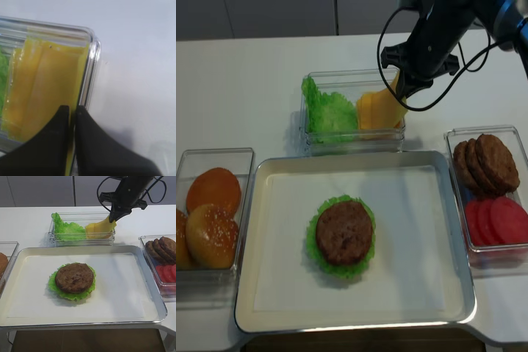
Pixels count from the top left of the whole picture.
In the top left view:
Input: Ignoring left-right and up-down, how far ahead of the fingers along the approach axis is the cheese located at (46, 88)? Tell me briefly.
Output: Roughly 4.9 cm.
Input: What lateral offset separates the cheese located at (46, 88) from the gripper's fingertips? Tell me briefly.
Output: Looks like 2.3 cm to the left.
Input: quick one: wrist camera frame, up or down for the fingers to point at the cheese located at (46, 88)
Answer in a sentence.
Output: It's up.
